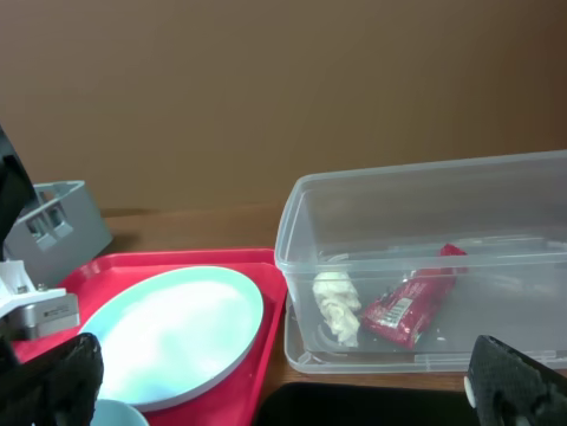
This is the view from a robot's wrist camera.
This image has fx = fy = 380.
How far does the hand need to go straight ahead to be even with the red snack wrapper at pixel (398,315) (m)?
0.158 meters ahead.

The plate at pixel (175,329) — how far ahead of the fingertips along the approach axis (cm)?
Close to 22.7 centimeters.

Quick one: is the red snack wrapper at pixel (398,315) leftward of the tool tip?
no

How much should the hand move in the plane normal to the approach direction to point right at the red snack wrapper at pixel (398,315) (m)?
You'd move 0.084 meters to the right and 0.119 meters down.

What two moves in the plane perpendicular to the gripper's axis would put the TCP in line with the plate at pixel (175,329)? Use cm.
The in-plane displacement from the gripper axis to the plate at pixel (175,329) amounts to 11.2 centimeters to the left and 19.6 centimeters down.

